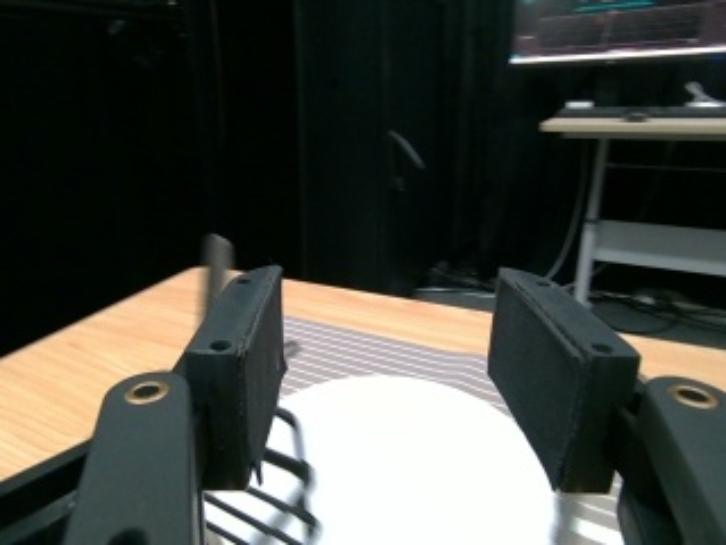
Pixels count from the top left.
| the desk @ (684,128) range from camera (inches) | 47.0 |
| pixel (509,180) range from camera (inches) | 77.9 |
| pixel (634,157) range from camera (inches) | 68.0 |
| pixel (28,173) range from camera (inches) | 43.4 |
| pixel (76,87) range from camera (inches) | 46.2 |
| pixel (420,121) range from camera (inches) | 70.5 |
